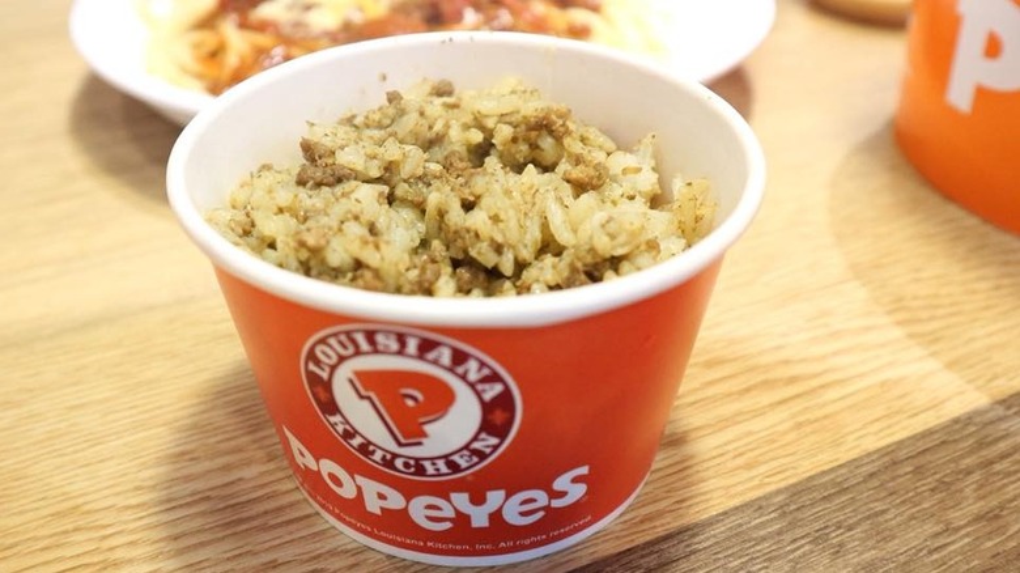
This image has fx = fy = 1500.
[request] How wide does the orange paper cup at (466,368) measure? I need it in millimetres. No need to be exact.
[reply] 87
[request] Checking: how far is the popeyes logo at (411,399) from my camera right now? I need it in millimetres. No need to be exact.
[reply] 232
[request] How much distance lies between the popeyes logo at (411,399) and the ground meat piece at (323,175), point to point? I need it in millimetres. No need to be exact.
[reply] 51
